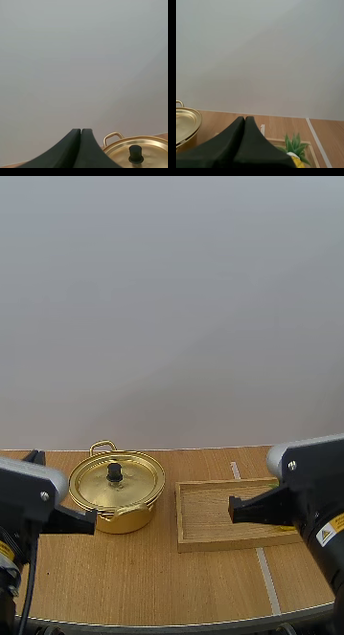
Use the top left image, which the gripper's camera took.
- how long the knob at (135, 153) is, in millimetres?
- 32 mm
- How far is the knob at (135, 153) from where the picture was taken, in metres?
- 0.28 m
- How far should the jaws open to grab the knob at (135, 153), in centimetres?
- 2 cm
